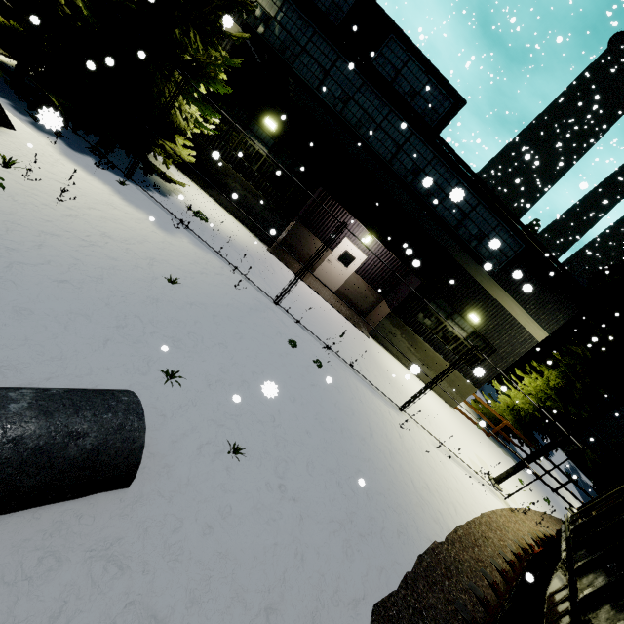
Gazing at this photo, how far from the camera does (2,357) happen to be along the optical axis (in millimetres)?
3150

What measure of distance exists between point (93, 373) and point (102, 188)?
5573mm

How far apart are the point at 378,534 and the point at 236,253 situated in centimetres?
855

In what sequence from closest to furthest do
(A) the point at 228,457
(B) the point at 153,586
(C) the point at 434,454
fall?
(B) the point at 153,586, (A) the point at 228,457, (C) the point at 434,454

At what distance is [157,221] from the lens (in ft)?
26.2

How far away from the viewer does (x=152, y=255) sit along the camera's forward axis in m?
6.59

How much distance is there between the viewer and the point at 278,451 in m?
4.86

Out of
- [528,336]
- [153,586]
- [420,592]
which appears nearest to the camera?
[153,586]

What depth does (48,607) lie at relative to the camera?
2.17 meters

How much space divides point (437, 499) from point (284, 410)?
15.3 ft

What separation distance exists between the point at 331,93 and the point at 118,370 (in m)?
12.6

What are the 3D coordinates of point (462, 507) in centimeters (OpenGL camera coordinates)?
(388, -504, -804)

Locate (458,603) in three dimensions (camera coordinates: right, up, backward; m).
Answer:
(2.36, -4.68, -5.02)

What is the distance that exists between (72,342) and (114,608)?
276 cm

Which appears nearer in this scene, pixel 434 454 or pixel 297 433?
pixel 297 433

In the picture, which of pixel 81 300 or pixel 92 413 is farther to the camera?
pixel 81 300

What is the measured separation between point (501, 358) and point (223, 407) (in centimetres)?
1432

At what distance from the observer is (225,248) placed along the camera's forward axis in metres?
10.1

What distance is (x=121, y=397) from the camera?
3.19 metres

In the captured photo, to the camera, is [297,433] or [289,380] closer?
[297,433]

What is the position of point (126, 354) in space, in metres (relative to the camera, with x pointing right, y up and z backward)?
(-2.52, -0.58, -4.23)

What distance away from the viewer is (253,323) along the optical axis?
750cm

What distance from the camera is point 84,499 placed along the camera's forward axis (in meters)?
2.76
